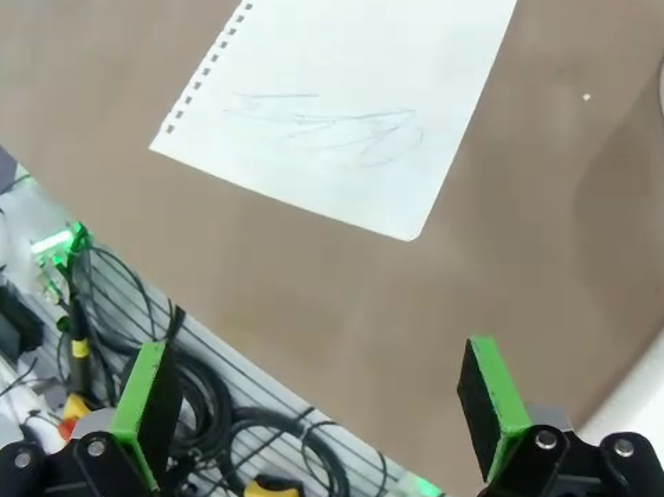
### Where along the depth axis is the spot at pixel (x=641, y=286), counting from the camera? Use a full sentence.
Measured from the camera, the spot at pixel (x=641, y=286) is 14.1 inches away.

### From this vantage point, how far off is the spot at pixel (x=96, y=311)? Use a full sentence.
In camera coordinates, the spot at pixel (x=96, y=311) has a depth of 30.9 inches.

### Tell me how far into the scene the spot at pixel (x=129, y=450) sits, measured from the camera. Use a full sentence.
Seen from the camera, the spot at pixel (x=129, y=450) lies at a depth of 3.9 inches.

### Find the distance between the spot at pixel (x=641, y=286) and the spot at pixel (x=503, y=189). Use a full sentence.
Measured in 3D, the distance from the spot at pixel (x=641, y=286) to the spot at pixel (x=503, y=189) is 5.6 inches.

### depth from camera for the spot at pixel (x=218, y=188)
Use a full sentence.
The camera is separated from the spot at pixel (x=218, y=188) by 18.7 inches.

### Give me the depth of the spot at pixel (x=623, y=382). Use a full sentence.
The range from the camera to the spot at pixel (x=623, y=382) is 14.8 inches.

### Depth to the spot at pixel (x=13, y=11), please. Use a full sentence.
In this image, the depth of the spot at pixel (x=13, y=11) is roughly 21.0 inches.

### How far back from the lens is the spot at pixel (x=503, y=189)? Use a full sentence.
The spot at pixel (x=503, y=189) appears at a camera distance of 15.0 inches.

